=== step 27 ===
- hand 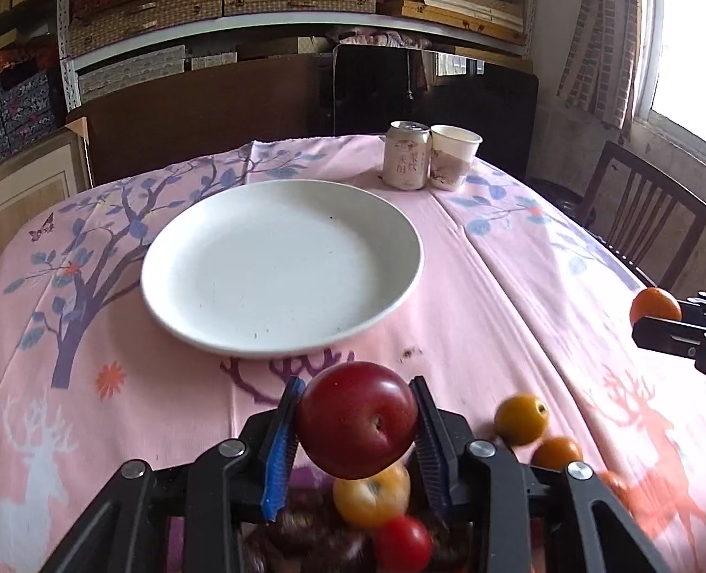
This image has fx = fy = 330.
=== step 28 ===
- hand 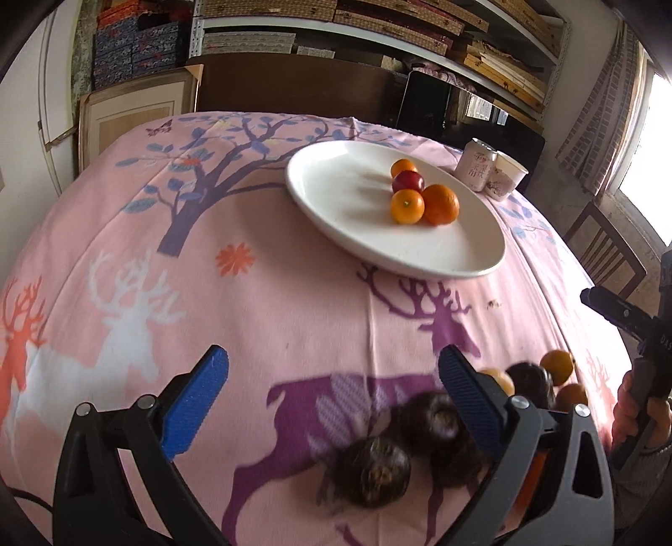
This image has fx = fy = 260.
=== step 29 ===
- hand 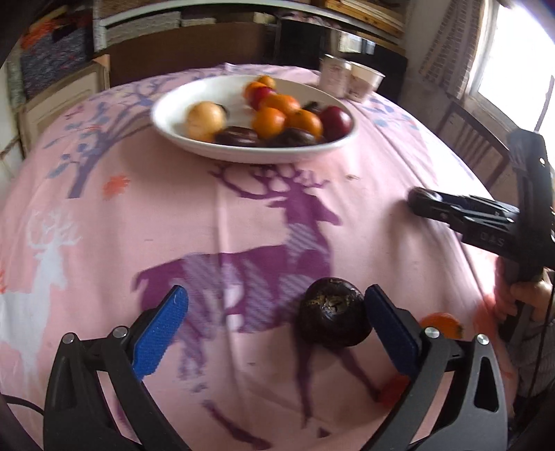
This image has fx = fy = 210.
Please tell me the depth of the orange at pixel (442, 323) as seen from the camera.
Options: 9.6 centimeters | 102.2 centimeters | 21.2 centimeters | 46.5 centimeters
9.6 centimeters
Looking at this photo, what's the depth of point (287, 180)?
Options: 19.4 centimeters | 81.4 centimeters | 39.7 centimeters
19.4 centimeters
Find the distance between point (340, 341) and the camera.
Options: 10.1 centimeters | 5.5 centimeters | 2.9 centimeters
10.1 centimeters
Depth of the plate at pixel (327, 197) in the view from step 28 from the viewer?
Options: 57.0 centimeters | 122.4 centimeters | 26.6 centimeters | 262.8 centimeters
26.6 centimeters
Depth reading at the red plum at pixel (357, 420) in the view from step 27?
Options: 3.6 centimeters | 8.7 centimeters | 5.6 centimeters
8.7 centimeters
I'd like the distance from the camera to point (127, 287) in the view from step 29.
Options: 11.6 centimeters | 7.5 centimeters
11.6 centimeters
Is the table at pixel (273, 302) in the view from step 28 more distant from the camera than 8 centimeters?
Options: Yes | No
Yes
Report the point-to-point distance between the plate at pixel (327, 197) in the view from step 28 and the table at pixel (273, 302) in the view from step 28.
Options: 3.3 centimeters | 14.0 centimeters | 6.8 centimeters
14.0 centimeters
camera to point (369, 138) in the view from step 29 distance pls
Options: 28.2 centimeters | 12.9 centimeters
28.2 centimeters
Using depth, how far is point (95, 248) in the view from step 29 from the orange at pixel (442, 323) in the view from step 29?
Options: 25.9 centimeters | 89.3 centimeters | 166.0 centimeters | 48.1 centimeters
25.9 centimeters
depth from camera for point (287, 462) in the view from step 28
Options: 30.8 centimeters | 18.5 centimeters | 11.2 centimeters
11.2 centimeters
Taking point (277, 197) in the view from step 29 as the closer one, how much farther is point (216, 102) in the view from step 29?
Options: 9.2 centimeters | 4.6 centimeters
9.2 centimeters
